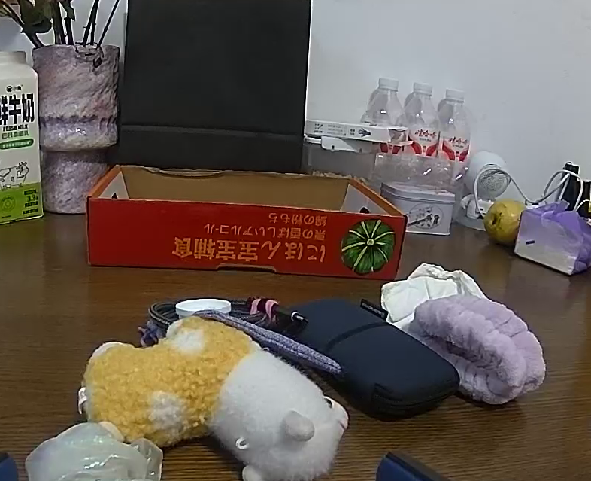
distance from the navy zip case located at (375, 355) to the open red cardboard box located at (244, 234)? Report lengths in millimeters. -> 240 mm
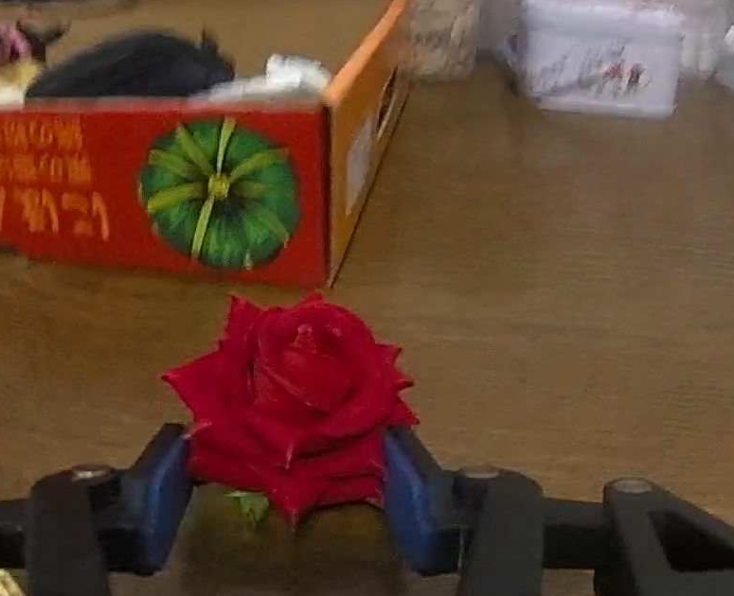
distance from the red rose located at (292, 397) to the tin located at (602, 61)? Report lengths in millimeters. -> 348 mm
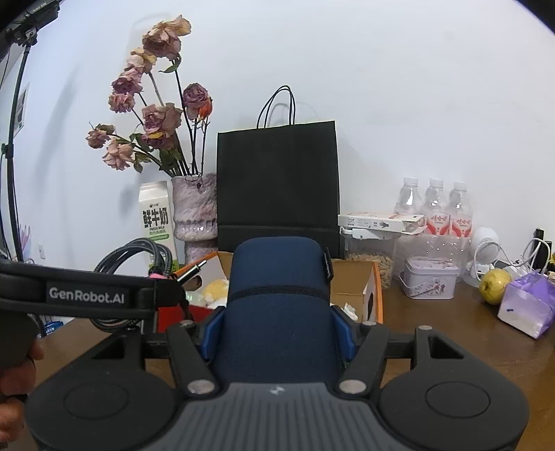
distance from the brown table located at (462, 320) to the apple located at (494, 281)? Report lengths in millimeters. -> 106 mm
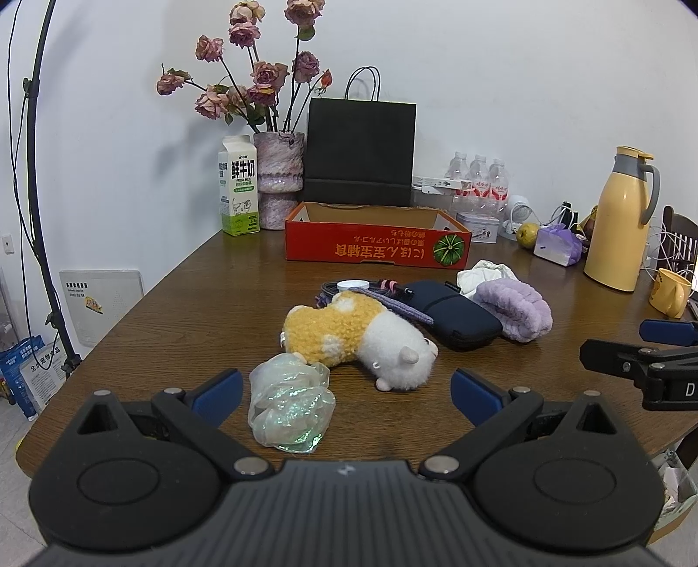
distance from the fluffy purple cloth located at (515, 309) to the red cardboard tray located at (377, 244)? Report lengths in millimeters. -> 279 mm
